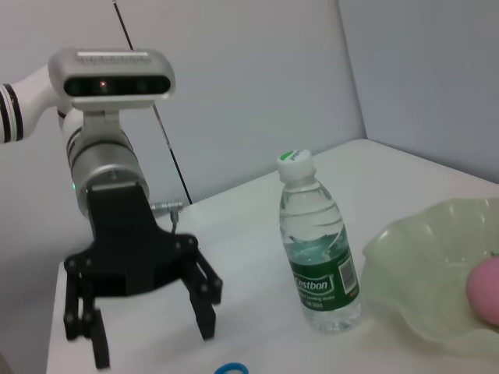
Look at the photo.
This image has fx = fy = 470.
1. How far is the bottle at column 320, row 249 from where the picture was taken, in centimeters?
It's about 42.0 centimetres away.
2. The length of the bottle at column 320, row 249 is what, in centimeters?
close to 18.0 centimetres
3. For my lab report, what is the width of the bottle at column 320, row 249, in centimeters?
Approximately 5.8 centimetres.
